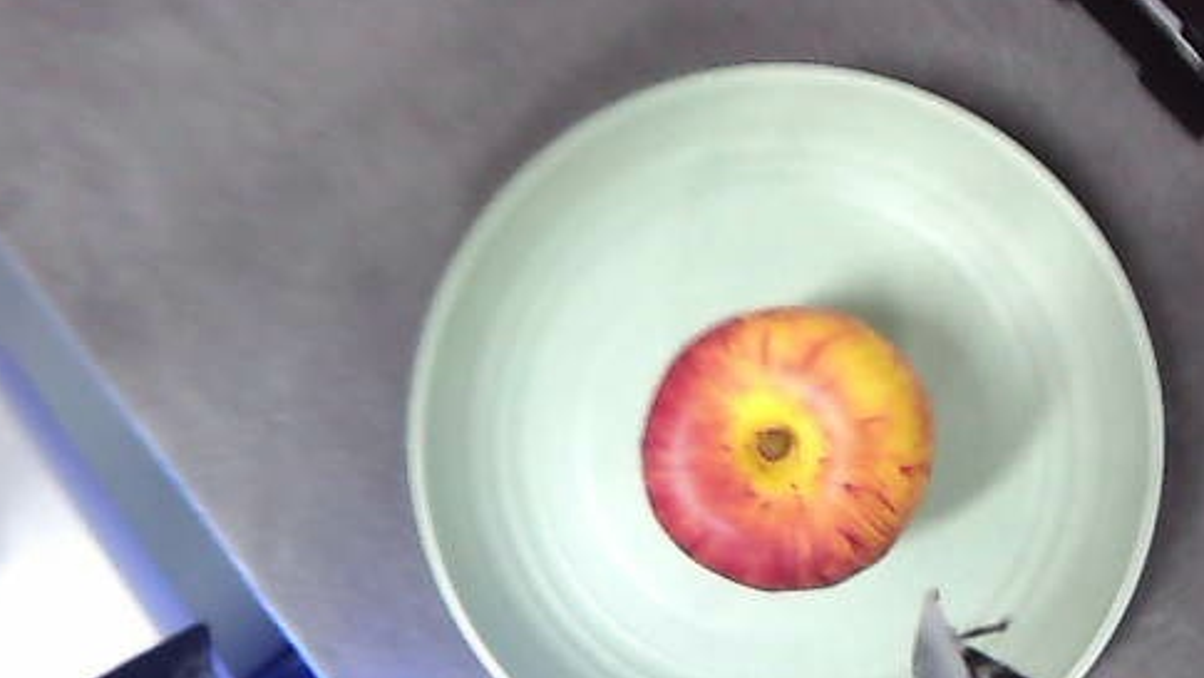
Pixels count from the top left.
For my lab report, what is the width of the green plate? Use inches. -> 7.9 inches
For my lab report, what is the width of the apple? Use inches. -> 2.7 inches
Depth to the apple, please. Use inches. -> 10.3 inches
Tell me the distance from the viewpoint to the green plate. Use inches. -> 12.8 inches
Estimate the distance that separates the apple @ <790, 438> and the green plate @ <736, 189>. Use inches. -> 3.8 inches
